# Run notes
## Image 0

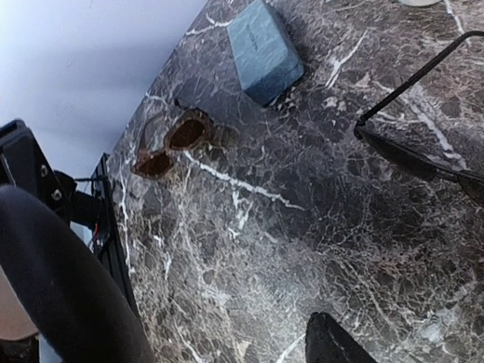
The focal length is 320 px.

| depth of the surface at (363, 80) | 25.3 cm |
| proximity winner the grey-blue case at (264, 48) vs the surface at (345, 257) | The surface at (345, 257) |
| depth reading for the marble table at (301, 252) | 24.0 cm |
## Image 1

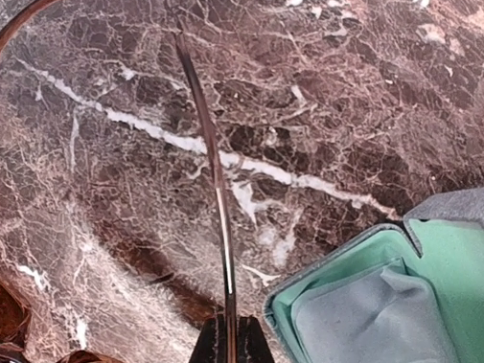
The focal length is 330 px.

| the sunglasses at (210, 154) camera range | 15.7 cm |
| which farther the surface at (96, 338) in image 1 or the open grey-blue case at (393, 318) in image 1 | The surface at (96, 338) in image 1 |
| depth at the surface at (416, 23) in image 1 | 14.3 cm |
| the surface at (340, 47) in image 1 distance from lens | 15.0 cm |
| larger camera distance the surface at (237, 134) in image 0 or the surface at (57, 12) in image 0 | The surface at (57, 12) in image 0 |
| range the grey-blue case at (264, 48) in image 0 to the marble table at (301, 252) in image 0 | 21.0 cm |
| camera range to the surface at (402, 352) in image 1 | 12.2 cm |
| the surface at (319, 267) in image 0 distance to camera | 22.5 cm |
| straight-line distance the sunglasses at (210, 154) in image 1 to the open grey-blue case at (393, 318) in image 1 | 11.3 cm |
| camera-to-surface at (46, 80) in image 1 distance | 18.4 cm |
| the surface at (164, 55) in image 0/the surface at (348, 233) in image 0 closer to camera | The surface at (348, 233) in image 0 |
